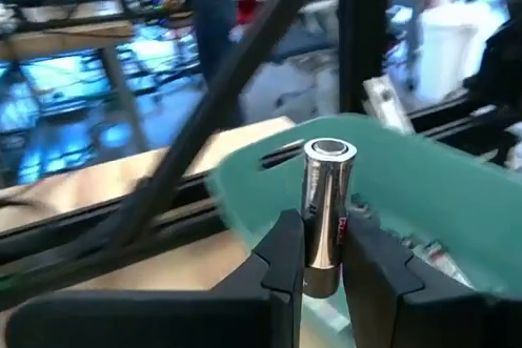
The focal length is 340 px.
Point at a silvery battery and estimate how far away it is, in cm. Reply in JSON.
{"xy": [325, 202], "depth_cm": 8.2}
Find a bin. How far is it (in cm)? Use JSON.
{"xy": [498, 223], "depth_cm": 22.4}
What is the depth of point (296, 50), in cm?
192.0
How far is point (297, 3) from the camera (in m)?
0.232
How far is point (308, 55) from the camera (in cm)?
199.1
